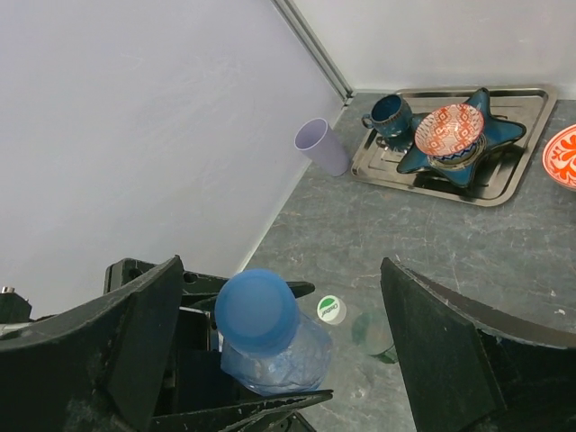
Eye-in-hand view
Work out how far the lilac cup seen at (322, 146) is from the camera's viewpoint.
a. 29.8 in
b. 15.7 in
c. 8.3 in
a
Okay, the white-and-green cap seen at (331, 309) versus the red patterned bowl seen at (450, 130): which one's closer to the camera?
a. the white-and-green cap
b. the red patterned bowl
a
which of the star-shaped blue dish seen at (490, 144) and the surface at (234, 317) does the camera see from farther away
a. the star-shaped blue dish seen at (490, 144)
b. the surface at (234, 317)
a
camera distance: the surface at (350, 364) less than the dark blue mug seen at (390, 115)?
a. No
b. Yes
b
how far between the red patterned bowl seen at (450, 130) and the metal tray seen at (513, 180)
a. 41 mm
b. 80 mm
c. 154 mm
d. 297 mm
c
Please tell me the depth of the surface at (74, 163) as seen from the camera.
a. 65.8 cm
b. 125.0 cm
a
